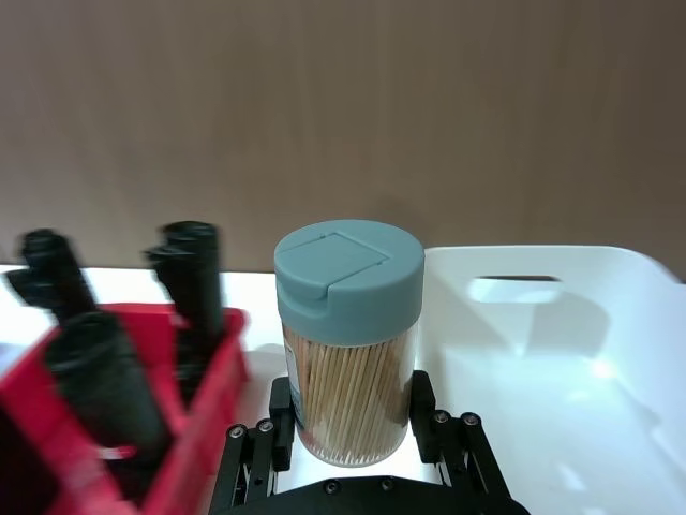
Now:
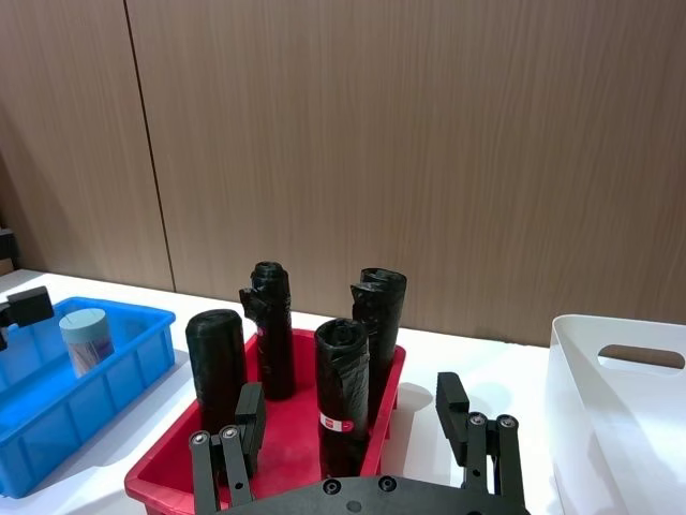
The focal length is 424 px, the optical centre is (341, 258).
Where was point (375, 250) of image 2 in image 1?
[224, 188]
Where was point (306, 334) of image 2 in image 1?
[129, 309]
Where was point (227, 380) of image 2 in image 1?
out of view
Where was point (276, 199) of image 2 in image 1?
[88, 136]
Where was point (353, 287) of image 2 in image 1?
[150, 253]
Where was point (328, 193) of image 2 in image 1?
[150, 123]
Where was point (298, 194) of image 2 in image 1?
[114, 128]
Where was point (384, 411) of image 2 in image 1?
[201, 405]
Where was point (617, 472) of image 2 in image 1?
[486, 417]
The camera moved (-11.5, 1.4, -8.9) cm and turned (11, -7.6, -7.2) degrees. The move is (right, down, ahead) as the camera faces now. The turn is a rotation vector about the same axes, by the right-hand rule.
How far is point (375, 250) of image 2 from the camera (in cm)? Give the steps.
Same point in image 1: (224, 188)
Lens distortion: small
Without the rotation = (224, 188) rotated by (-11, 7.6, 7.2) degrees = (288, 261)
Disparity in x = 288 - 375 = -87 px
Pixels from centre = 288 - 341 = -53 px
Depth = (focal length * move right - pixels from centre * move ahead) / disparity = (424 * (-11.5) - (-53) * (-8.9)) / (-87) = (-4876 - 471.7) / (-87) = -5347.7 / (-87) = 61.5 cm
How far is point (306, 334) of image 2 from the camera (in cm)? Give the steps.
Same point in image 1: (129, 309)
Lens distortion: small
Without the rotation = (129, 309) rotated by (-11, 7.6, 7.2) degrees = (180, 366)
Disparity in x = 180 - 306 = -126 px
Pixels from centre = 180 - 341 = -161 px
Depth = (focal length * move right - pixels from centre * move ahead) / disparity = (424 * (-11.5) - (-161) * (-8.9)) / (-126) = (-4876 - 1432.9) / (-126) = -6308.9 / (-126) = 50.1 cm
